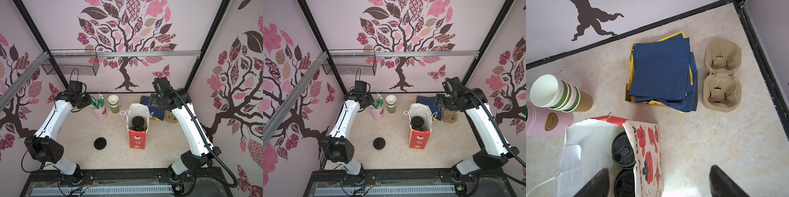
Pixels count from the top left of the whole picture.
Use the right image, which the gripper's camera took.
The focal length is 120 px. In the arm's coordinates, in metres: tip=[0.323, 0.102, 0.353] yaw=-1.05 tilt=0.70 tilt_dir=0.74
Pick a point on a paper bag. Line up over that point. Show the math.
Paper bag: at (648, 146)
Where the gripper would land: (675, 140)
Error right in the picture ≈ -0.051 m
Error up in the picture ≈ -0.001 m
Picture right, in the arm's axes = (cos(yaw), sin(yaw)) = (cos(-1.05), sin(-1.05)) = (0.498, -0.867)
Picture up, in the arm's axes = (-sin(yaw), cos(yaw)) = (0.867, 0.498)
Move = error right × picture right + error up × picture up = -0.051 × (0.498, -0.867) + (-0.001) × (0.867, 0.498) = (-0.026, 0.044) m
Target = tip + move = (0.323, 0.102) + (-0.026, 0.044) = (0.297, 0.146) m
Distance to move = √((-0.026)² + 0.044²) = 0.051 m
Lined up before the move (within 0.02 m)? 0.051 ≥ 0.02, so no
